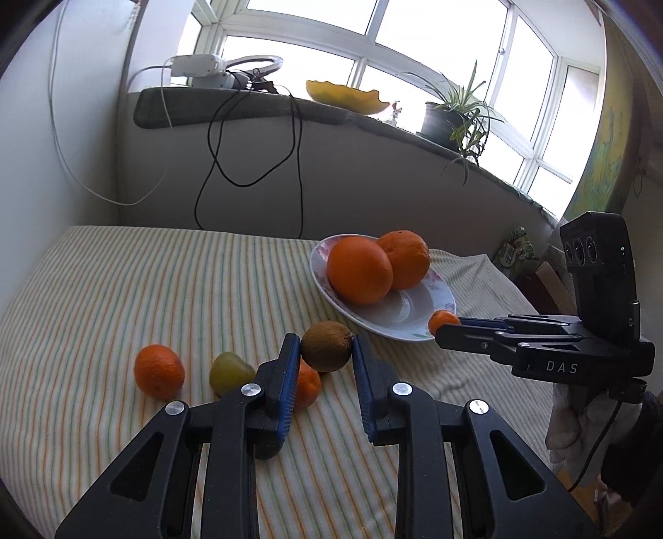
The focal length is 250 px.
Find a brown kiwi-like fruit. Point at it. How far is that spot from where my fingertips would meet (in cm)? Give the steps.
Where the fingertips would meet: at (326, 341), depth ≈ 13.1 cm
Brown kiwi-like fruit: at (325, 341), depth ≈ 11.4 cm
Ahead = object depth - fingertip depth = 11.4 - 13.1 = -1.7 cm
Right of the fingertips ≈ 0.0 cm
Down from the fingertips ≈ -0.4 cm
Distance = √(ahead² + right² + down²) = √((-1.7)² + 0.0² + (-0.4)²) = 1.7 cm
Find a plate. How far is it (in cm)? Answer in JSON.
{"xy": [401, 315], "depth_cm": 27.3}
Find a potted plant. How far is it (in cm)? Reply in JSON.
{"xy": [466, 132], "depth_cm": 42.5}
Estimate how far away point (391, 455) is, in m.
0.150
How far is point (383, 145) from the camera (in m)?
0.489
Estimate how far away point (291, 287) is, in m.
0.274
